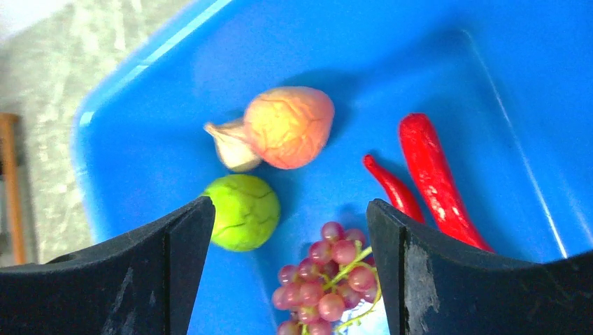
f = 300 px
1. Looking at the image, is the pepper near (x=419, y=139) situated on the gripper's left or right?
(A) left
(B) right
(B) right
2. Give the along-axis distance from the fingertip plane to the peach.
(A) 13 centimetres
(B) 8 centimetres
(B) 8 centimetres
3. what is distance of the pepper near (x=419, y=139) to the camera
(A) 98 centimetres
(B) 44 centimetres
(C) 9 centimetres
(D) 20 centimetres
(D) 20 centimetres
